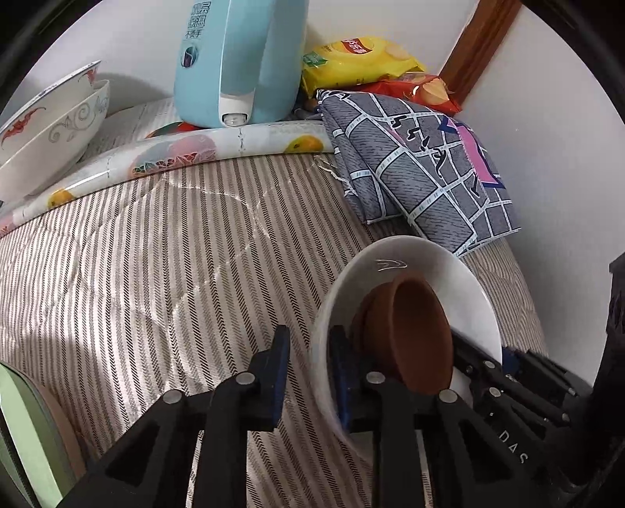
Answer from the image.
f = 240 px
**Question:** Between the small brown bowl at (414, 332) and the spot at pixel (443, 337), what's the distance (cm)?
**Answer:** 2.0 centimeters

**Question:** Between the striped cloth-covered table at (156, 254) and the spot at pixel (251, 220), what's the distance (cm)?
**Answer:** 7.5 centimeters

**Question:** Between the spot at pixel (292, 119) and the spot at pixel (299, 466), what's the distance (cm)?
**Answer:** 31.3 centimeters

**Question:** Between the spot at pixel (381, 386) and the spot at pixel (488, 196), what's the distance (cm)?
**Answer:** 30.3 centimeters

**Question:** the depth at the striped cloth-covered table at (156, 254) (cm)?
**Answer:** 14.4 centimeters

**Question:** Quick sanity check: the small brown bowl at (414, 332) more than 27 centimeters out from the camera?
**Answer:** no

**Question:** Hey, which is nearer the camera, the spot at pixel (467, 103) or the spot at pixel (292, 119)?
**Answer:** the spot at pixel (292, 119)

